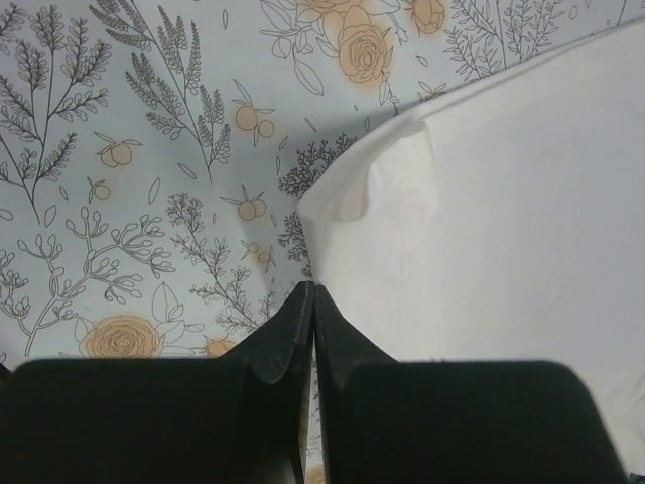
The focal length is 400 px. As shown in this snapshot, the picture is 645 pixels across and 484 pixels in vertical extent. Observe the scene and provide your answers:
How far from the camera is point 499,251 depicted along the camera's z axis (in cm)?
28.6

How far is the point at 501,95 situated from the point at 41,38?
0.760 feet

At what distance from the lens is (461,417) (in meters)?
0.03

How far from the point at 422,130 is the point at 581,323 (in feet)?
0.89

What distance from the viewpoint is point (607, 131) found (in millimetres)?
271

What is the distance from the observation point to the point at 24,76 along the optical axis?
158 mm

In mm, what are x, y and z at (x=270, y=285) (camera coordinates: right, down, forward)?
(-26, 24, 237)

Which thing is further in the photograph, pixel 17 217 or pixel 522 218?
pixel 522 218

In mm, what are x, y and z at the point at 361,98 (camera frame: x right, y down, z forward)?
(24, -77, 206)

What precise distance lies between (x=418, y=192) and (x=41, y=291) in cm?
21.2

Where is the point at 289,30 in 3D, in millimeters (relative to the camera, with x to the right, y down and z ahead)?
(-11, -99, 181)

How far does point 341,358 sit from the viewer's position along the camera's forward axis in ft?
0.26

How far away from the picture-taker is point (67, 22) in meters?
0.15

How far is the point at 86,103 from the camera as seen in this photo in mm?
168

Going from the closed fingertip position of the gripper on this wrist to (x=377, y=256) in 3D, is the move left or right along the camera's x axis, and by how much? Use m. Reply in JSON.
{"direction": "right", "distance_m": 0.041}

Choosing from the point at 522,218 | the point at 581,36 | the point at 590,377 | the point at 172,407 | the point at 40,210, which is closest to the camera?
the point at 172,407

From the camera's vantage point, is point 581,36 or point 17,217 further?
point 581,36

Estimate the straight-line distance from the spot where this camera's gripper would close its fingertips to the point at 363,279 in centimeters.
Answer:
10.8

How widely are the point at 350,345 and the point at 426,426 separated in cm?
5.8

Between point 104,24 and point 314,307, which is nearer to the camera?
point 314,307

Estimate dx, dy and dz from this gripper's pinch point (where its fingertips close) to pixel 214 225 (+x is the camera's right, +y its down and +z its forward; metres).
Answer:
(-0.052, -0.029, 0.060)

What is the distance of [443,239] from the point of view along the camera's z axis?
0.26m

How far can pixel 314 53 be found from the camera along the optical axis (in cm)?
18.9

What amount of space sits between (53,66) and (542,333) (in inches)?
15.42

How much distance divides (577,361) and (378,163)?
327 mm

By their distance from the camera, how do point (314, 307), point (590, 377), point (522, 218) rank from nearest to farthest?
point (314, 307), point (522, 218), point (590, 377)

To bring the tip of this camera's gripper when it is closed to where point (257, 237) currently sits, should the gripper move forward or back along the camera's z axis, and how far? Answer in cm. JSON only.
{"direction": "forward", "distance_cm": 7.2}
